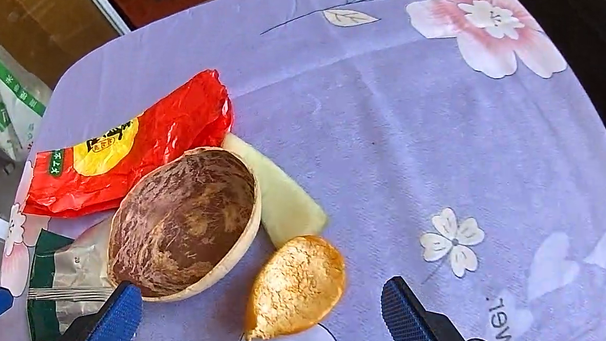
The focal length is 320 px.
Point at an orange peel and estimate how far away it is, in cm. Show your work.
Pixel: (298, 286)
Edge pixels: (250, 340), (333, 246)
Size in pixels = √((333 - 250)² + (340 - 246)²) = 125 px
Real size ≈ 6.5 cm
Depth = focal length · real size / size in pixels = 320 · 6.5 / 125 = 16.6 cm
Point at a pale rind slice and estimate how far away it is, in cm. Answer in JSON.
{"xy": [285, 196], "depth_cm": 19.1}
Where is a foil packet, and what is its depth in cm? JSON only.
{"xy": [67, 272], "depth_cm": 20.2}
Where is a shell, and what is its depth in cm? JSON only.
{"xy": [183, 222], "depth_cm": 21.2}
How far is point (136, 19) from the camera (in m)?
1.085
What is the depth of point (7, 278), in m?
0.256
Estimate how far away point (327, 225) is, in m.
0.185
